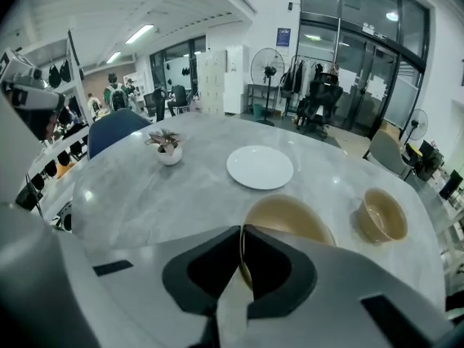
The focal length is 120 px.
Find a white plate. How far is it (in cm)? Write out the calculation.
Position in the image: (260, 167)
Edge pixels: (226, 167), (293, 167)
Apparent size = 293 - 226 = 67 px
Physical size ≈ 15.4 cm
Depth = focal length × physical size / apparent size = 120 × 15.4 / 67 = 27.6 cm
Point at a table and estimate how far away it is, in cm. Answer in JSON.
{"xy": [143, 194], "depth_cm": 21.5}
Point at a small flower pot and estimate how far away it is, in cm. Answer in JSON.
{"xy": [168, 151], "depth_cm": 23.4}
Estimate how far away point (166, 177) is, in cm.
25.5
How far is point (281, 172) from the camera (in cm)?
26.5
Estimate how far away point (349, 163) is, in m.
0.313
